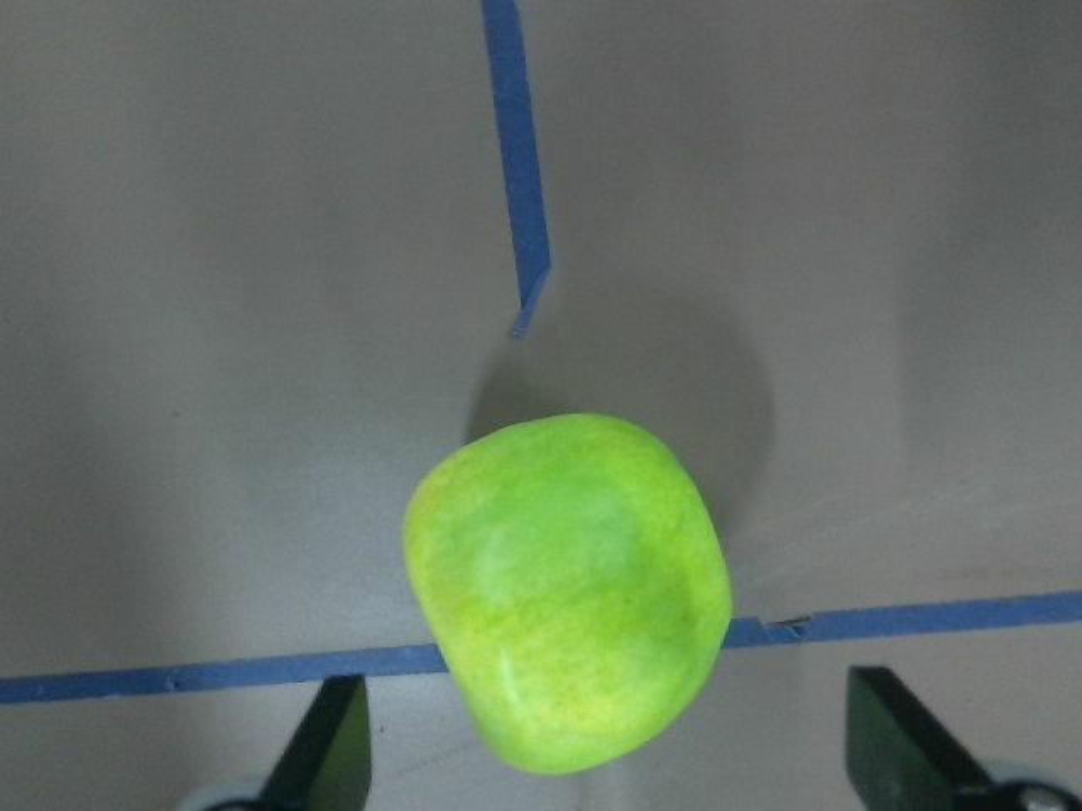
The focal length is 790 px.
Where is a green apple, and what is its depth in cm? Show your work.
Position in the image: (565, 561)
Endpoints: (505, 427), (645, 740)
Span in pixels = √((645 − 505)² + (740 − 427)²) = 343 px
True span ≈ 7.7 cm
Distance from the camera = focal length × true span ÷ span in pixels = 790 × 7.7 ÷ 343 = 17.7 cm
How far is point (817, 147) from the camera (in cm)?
20.9
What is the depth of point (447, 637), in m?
0.177
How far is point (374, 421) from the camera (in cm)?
23.6
